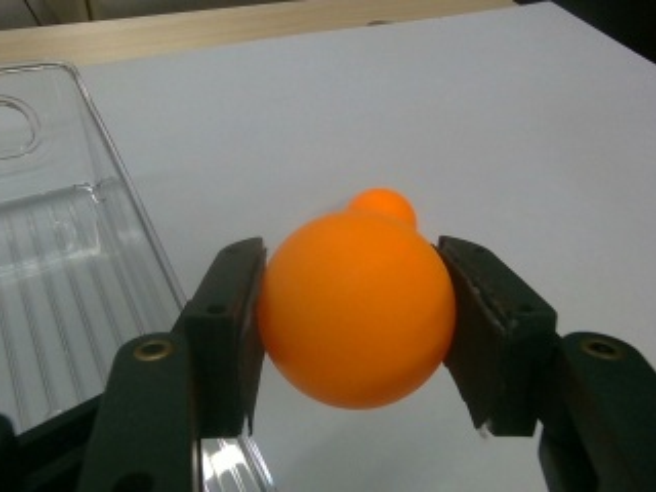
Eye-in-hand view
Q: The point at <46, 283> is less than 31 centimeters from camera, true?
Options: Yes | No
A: Yes
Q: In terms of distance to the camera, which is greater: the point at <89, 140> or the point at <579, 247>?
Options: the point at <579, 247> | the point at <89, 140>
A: the point at <579, 247>
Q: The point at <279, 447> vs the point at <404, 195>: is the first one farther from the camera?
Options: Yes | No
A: No
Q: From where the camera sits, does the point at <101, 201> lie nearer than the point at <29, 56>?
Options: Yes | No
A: Yes
